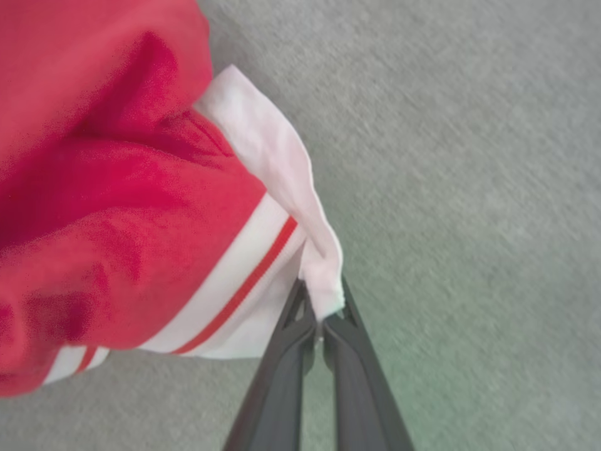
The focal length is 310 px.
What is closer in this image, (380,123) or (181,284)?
(181,284)

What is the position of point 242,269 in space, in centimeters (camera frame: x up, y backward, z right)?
(-1.4, -10.2, -1.9)

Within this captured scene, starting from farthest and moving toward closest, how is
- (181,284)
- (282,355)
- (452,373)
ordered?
(452,373), (181,284), (282,355)

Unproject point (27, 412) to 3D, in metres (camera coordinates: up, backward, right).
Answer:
(-0.079, -0.128, -0.115)

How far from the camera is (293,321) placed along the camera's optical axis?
0.262 ft

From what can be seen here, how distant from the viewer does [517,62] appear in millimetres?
125

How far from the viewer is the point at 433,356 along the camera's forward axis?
118 millimetres

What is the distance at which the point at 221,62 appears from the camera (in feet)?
0.400

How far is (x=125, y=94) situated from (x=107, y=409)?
4.74 inches

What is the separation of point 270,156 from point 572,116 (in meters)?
0.129

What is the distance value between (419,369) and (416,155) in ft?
0.273

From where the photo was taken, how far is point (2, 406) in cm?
13.0

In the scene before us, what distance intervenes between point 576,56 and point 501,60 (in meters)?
0.038

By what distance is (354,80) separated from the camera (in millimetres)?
122

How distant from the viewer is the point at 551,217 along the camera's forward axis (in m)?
0.120

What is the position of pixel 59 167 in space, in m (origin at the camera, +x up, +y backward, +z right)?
(0.019, -0.100, -0.077)

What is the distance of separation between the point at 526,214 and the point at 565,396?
7.5 centimetres

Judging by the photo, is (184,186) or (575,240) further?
(575,240)

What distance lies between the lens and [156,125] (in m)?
0.103

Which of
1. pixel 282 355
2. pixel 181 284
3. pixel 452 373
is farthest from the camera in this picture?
pixel 452 373

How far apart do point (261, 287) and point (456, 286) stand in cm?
7.5

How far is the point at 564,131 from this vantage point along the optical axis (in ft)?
0.405

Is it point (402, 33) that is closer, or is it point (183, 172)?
point (183, 172)
